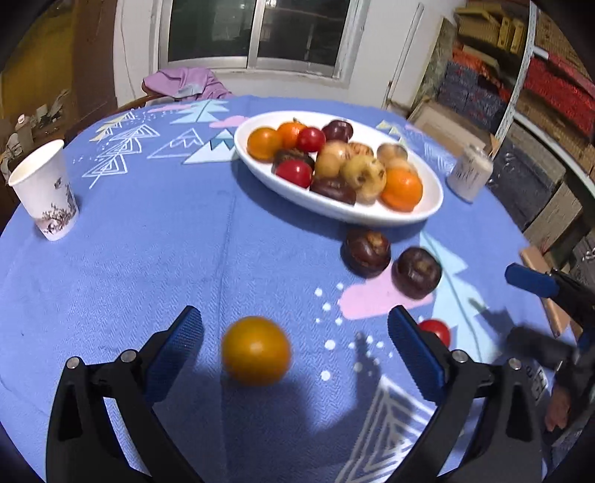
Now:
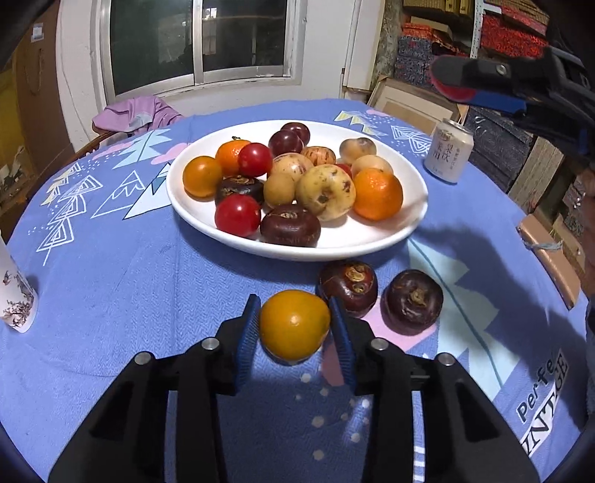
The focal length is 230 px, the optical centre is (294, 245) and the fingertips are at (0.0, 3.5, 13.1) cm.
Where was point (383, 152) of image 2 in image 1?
[413, 160]
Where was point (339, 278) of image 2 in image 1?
[363, 241]
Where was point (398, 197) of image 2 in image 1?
[418, 194]
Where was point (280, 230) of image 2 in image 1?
[326, 192]
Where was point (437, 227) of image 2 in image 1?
[447, 230]
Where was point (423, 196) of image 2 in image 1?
[438, 199]
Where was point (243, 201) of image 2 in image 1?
[301, 165]
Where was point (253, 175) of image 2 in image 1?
[307, 151]
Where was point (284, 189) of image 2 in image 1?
[331, 166]
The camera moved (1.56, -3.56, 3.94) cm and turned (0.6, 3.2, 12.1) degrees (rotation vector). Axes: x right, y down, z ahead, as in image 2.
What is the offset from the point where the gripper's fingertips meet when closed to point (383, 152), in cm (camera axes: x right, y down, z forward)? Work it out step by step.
Match in image 1: (413, 160)
Lens distortion: too large to triangulate
Depth by eye ~ 25.8 cm
Right of the camera ~ 11.4 cm
Down from the camera ~ -11.8 cm
From the fingertips = (right, down, depth) - fingertips = (11.4, -11.8, 25.8) - (0.0, 3.5, 13.1) = (11.4, -15.3, 12.7) cm
Is that point where the fingertips would close? no
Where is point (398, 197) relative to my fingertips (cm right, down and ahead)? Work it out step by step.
Match in image 1: (418, 194)
Lens distortion: too large to triangulate
Depth by eye ~ 17.1 cm
Right of the camera ~ 8.6 cm
Down from the camera ~ -3.9 cm
From the fingertips = (right, down, depth) - fingertips = (8.6, -3.9, 17.1) - (0.0, 3.5, 13.1) = (8.6, -7.4, 4.0) cm
Is that point where the fingertips would close? no
